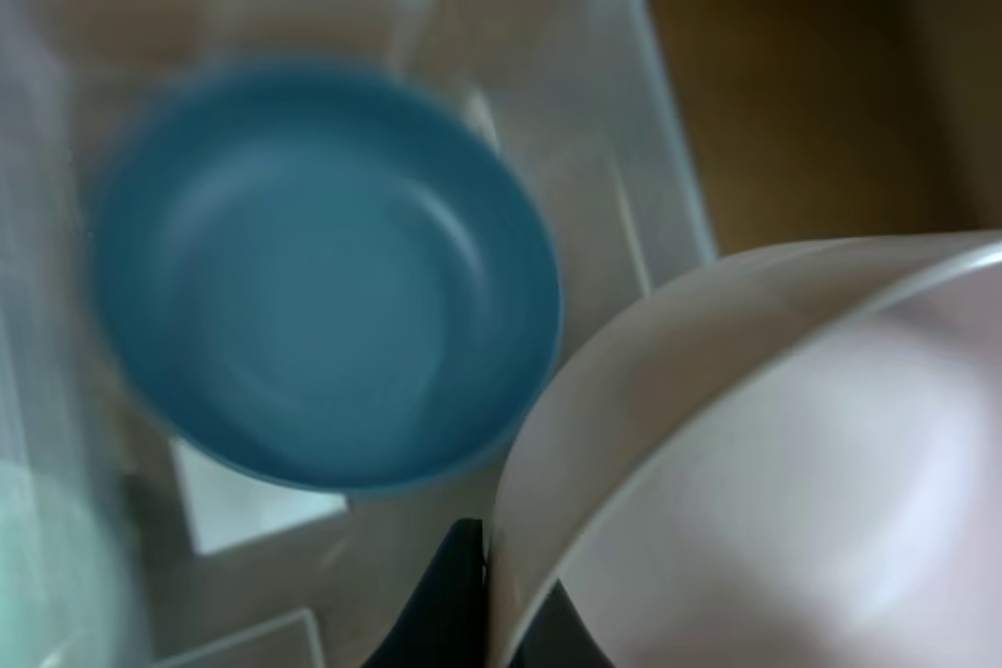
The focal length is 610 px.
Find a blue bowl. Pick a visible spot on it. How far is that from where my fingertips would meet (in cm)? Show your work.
Where the fingertips would meet: at (491, 548), depth ≈ 9.5 cm
Blue bowl: at (329, 286), depth ≈ 31.5 cm
Forward = object depth - fingertip depth = 31.5 - 9.5 = 22.0 cm
Right of the fingertips ≈ -8.7 cm
Down from the fingertips ≈ -5.9 cm
Distance = √(forward² + right² + down²) = √(22.0² + (-8.7)² + (-5.9)²) = 24.4 cm
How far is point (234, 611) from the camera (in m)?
0.275
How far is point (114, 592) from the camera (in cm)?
25.6
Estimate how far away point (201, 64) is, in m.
0.319
